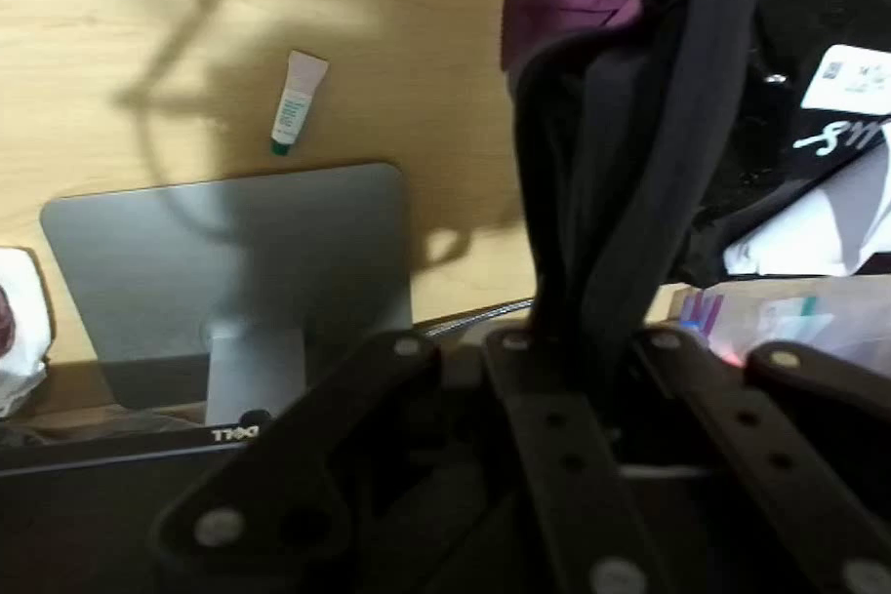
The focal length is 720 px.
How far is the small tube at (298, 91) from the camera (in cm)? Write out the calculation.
Physical size ≈ 6.8 cm
Edges: (277, 154), (310, 56)
Size in pixels = √((310 - 277)² + (154 - 56)²) = 103 px
Distance = focal length · physical size / size in pixels = 720 · 6.8 / 103 = 47.5 cm
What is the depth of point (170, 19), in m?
0.424
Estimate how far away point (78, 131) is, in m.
0.453
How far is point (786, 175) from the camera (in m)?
0.527
